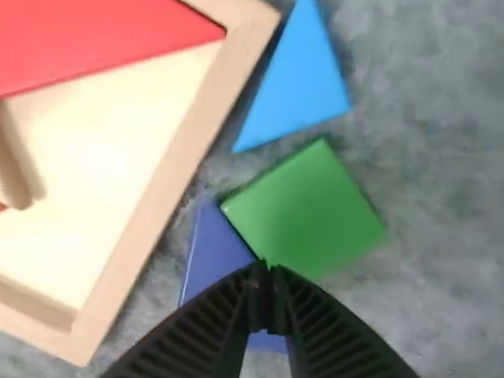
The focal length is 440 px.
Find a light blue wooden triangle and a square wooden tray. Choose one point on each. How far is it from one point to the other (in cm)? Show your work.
Light blue wooden triangle: pixel (296, 82), depth ≈ 11.1 cm
Square wooden tray: pixel (173, 195), depth ≈ 12.4 cm
Difference in the image plane ≈ 4.4 cm
Depth difference = 12.4 - 11.1 = 1.3 cm
Distance = √(difference in the image plane² + depth difference²) = √(4.4² + 1.3²) = 4.6 cm
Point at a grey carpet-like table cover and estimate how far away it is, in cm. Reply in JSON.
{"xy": [486, 165], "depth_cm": 12.4}
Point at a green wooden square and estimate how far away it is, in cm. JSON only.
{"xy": [303, 212], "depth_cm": 12.4}
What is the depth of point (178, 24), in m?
0.108
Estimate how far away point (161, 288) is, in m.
0.140
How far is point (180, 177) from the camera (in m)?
0.122
